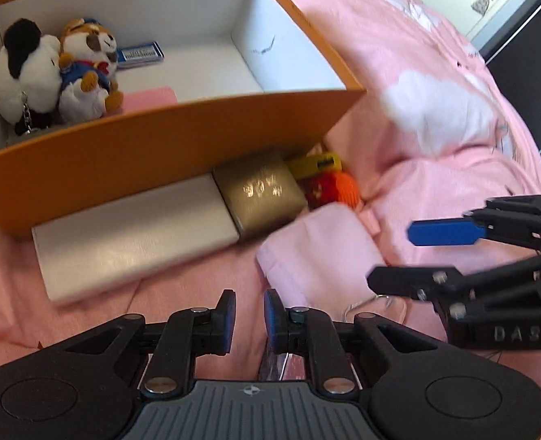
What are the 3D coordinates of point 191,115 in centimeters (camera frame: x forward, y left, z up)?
(16.0, 4.4, 5.9)

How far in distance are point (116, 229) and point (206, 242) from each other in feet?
0.22

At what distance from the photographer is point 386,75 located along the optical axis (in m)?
0.29

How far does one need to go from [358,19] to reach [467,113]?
190 millimetres

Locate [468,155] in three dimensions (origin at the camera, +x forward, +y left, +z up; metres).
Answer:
(0.308, -0.243, 0.079)

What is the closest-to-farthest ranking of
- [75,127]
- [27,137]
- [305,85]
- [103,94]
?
[75,127]
[27,137]
[103,94]
[305,85]

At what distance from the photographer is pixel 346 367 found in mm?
65

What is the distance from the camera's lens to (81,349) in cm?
6.8

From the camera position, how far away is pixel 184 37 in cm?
32.3

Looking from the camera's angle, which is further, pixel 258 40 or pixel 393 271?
pixel 258 40

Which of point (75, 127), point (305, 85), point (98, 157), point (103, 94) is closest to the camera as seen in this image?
point (75, 127)

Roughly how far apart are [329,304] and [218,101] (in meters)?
0.15

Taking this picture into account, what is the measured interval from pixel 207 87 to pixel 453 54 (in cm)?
76.6

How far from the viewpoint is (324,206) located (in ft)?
0.89

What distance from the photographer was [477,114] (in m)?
0.29

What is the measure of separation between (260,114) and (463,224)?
0.15 metres

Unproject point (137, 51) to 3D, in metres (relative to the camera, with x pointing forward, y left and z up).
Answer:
(0.286, 0.149, 0.196)

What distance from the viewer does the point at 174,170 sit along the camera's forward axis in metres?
0.21

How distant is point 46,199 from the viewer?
0.15 m

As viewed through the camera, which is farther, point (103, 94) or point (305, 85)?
point (305, 85)

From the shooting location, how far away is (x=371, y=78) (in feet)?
0.99

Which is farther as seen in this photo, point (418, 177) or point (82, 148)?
point (418, 177)

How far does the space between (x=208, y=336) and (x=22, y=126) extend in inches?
9.19
